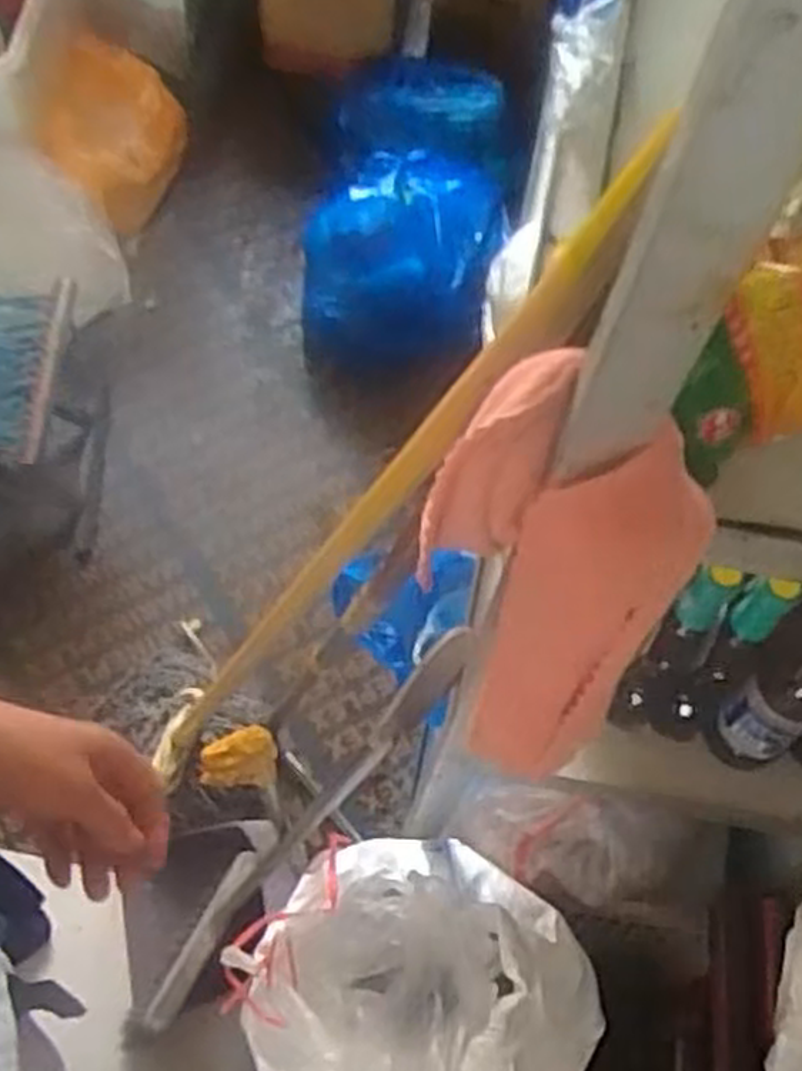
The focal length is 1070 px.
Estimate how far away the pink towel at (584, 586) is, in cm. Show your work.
Edge pixels: (670, 419), (470, 750)
Real size ~ 21.8 cm
Size in pixels = sqrt((670 - 470)**2 + (750 - 419)**2) = 387 px
Distance from the camera = focal length * real size / size in pixels = 1070 * 21.8 / 387 = 60.3 cm
